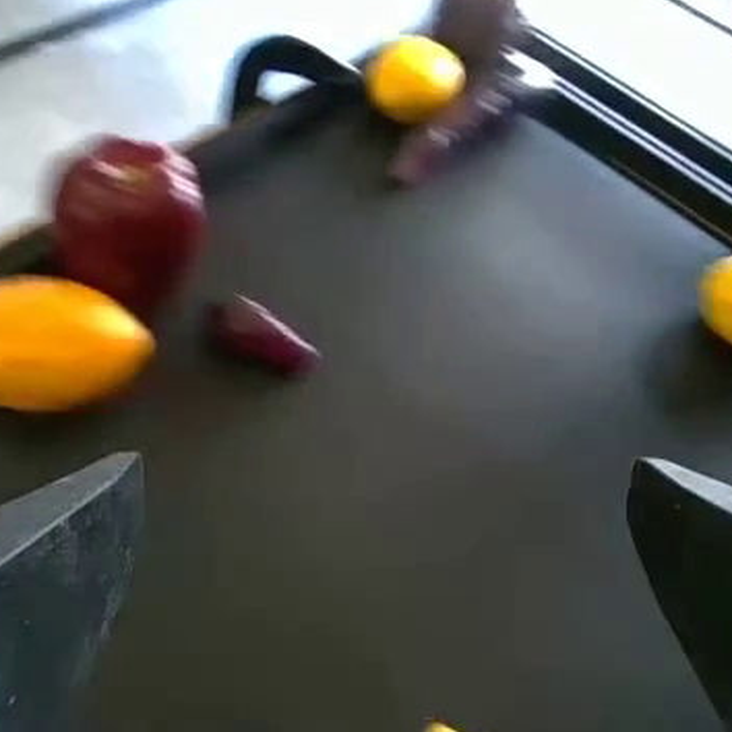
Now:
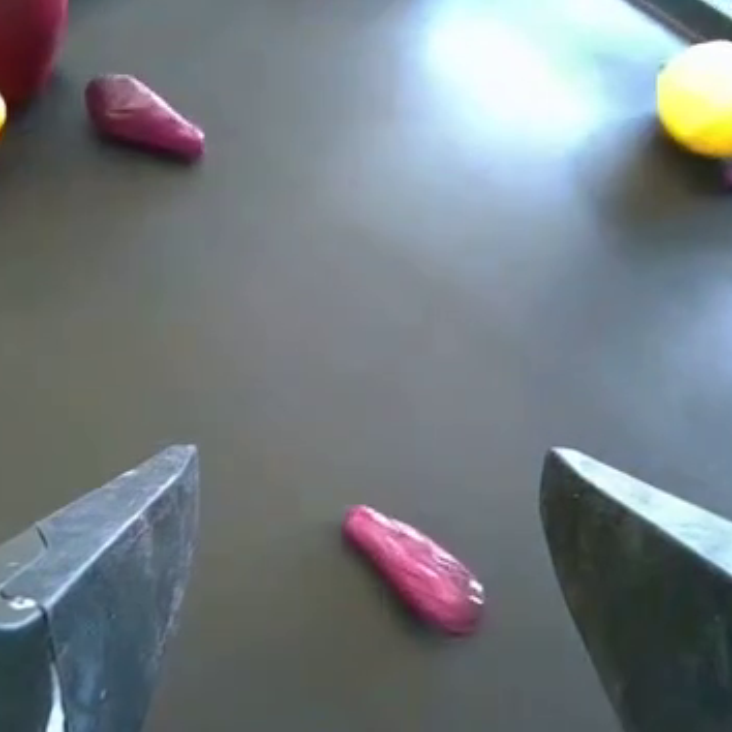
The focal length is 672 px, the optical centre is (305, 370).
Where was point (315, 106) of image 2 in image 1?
[404, 311]
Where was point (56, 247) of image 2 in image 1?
[183, 462]
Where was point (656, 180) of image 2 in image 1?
[707, 377]
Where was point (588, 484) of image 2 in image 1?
on the gripper
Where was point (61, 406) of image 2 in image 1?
[198, 632]
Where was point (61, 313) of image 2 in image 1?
[192, 533]
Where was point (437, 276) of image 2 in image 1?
[529, 483]
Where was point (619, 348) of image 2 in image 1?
hidden
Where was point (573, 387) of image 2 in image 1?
hidden
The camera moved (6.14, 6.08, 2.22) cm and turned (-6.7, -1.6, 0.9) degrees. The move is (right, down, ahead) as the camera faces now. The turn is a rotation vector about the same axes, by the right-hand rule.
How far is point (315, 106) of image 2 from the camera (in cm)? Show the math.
Match in image 1: (404, 311)
Lens distortion: small
With the camera's turn undone = (404, 311) rotated by (6.7, 1.6, -0.9) degrees = (424, 228)
Parallax in y = 228 - 106 = 122 px
Pixels from centre = 228 - 370 = -142 px
Depth = (focal length * move down - pixels from centre * move ahead) / parallax = (672 * 6.08 - (-142) * 2.22) / 122 = (4085.76 - (-315.24)) / 122 = 4401 / 122 = 36.1 cm
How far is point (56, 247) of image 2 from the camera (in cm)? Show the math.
Match in image 1: (183, 462)
Lens distortion: small
With the camera's turn undone = (183, 462) rotated by (6.7, 1.6, -0.9) degrees = (204, 384)
Parallax in x = 204 - 56 = 148 px
Pixels from centre = 204 - 305 = -101 px
Depth = (focal length * move right - pixels from centre * move ahead) / parallax = (672 * 6.14 - (-101) * 2.22) / 148 = (4126.08 - (-224.22)) / 148 = 4350.3 / 148 = 29.4 cm
